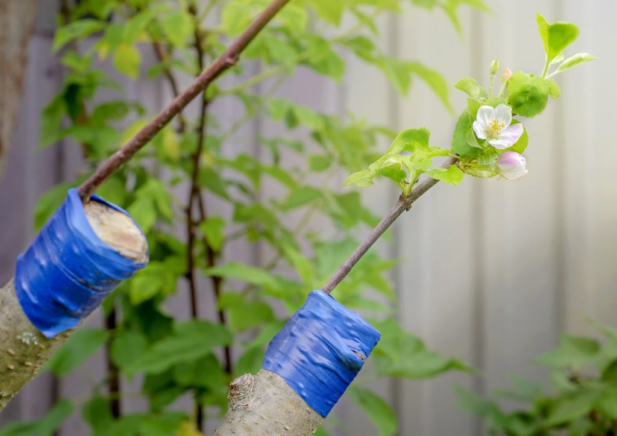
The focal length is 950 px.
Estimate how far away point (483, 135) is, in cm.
71.3
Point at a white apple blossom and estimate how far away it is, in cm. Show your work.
Location: (497, 126)
Edges: (478, 112), (517, 140)
Span in the image = √((517 − 478)² + (140 − 112)²) = 48 px
Physical span ≈ 3.7 cm
Distance = focal length × physical span ÷ span in the image = 950 × 3.7 ÷ 48 = 73.2 cm
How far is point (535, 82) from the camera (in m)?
0.72
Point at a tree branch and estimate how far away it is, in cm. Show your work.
Location: (381, 229)
Edges: (323, 290), (452, 157)
Span in the image = √((452 − 323)² + (290 − 157)²) = 185 px
Physical span ≈ 14.3 cm
Distance = focal length × physical span ÷ span in the image = 950 × 14.3 ÷ 185 = 73.4 cm
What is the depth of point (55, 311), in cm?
83.9
